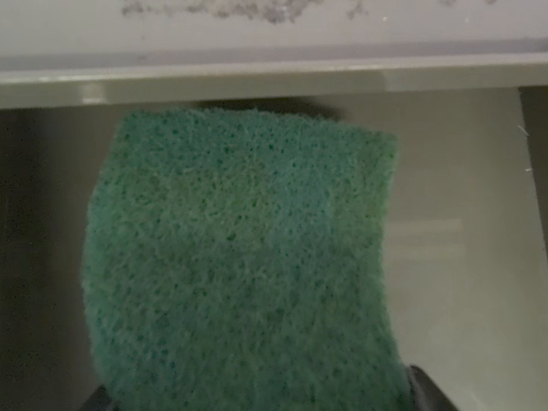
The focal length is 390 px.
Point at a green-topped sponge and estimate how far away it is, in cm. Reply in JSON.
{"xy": [241, 258], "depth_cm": 8.1}
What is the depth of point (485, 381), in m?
0.13
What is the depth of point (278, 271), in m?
0.08
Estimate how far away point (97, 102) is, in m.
0.08
